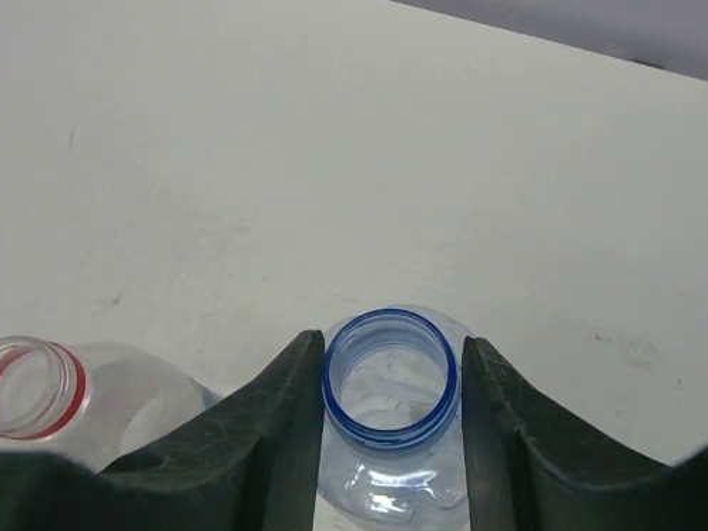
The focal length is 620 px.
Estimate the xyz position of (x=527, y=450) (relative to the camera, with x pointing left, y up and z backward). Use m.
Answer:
(-0.022, -0.024, -0.078)

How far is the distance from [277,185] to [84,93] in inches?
6.74

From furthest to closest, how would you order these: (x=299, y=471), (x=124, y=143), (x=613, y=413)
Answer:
(x=124, y=143) > (x=613, y=413) > (x=299, y=471)

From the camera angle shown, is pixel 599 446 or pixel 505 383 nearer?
pixel 599 446

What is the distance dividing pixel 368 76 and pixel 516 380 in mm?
368

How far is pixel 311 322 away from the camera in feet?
1.214

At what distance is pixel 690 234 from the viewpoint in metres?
0.362

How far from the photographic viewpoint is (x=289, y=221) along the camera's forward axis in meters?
0.401

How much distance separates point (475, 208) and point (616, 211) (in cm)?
8.8

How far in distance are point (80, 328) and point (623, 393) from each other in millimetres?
320

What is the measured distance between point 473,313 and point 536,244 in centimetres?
6.0

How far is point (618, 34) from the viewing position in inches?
16.55

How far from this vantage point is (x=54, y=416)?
0.648ft

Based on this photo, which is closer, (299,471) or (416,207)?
(299,471)

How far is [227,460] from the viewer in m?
0.077

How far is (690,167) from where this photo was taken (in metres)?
0.381

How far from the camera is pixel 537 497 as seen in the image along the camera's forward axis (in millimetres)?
64

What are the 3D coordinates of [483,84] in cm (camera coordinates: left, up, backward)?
(-9.1, 12.7, -42.7)

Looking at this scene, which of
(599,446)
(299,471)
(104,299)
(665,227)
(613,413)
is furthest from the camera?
(104,299)

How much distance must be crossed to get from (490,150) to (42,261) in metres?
0.299

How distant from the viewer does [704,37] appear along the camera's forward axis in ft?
1.286

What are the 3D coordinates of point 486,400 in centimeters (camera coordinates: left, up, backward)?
(-2.2, -2.3, -10.2)

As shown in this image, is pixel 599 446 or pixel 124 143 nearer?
pixel 599 446
